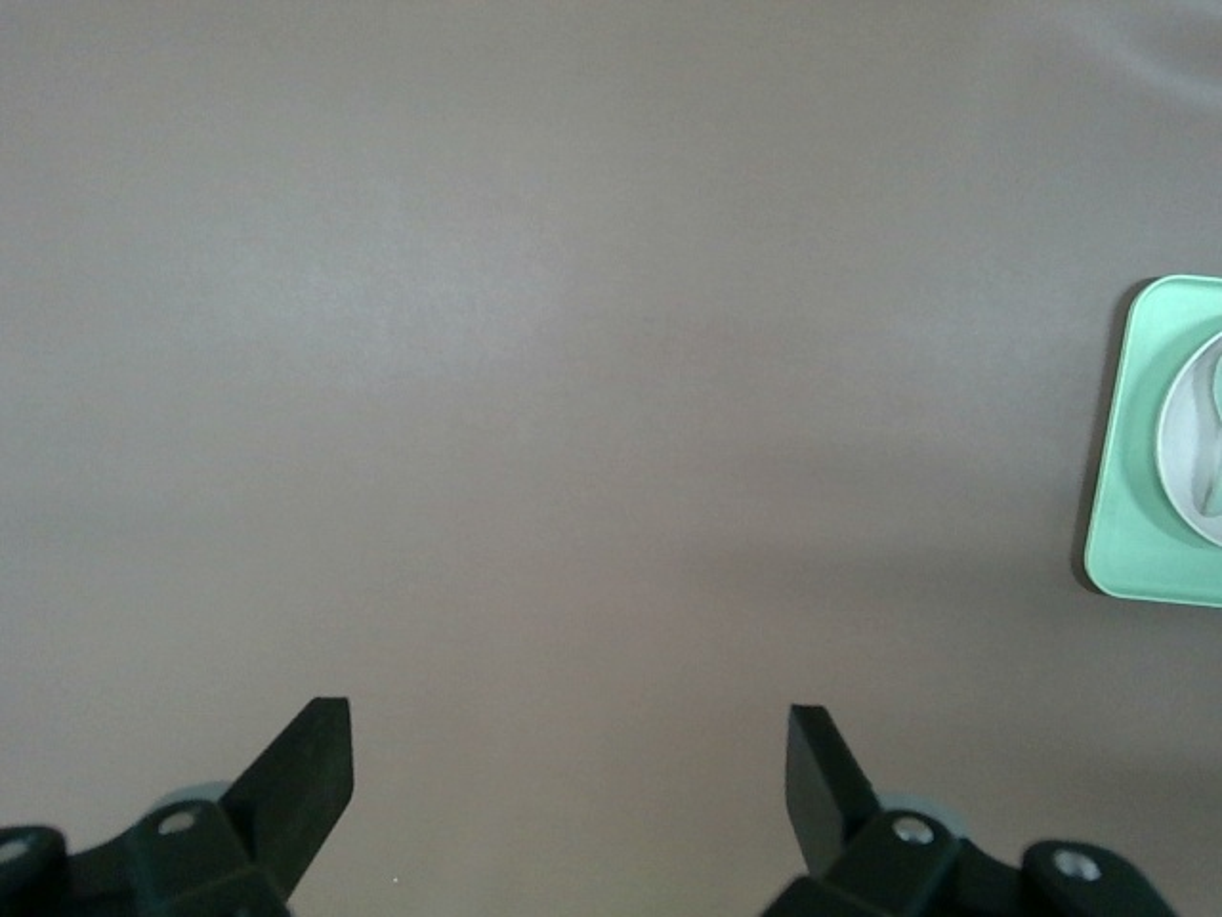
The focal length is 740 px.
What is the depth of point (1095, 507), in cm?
61.1
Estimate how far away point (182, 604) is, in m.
0.641
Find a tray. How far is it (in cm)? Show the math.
Position in the image: (1137, 476)
Endpoints: (1153, 283), (1153, 598)
Apparent size = 598 - 283 = 315 px
True size: about 26.1 cm
Depth = focal length * true size / apparent size = 740 * 26.1 / 315 = 61.3 cm
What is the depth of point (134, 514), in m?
0.632
